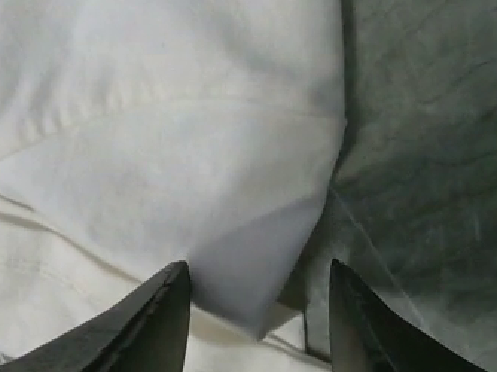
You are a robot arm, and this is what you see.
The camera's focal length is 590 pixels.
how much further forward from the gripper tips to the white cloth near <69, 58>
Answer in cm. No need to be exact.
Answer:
Around 4 cm forward.
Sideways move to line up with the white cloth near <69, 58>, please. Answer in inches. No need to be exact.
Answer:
Around 2 in to the left.
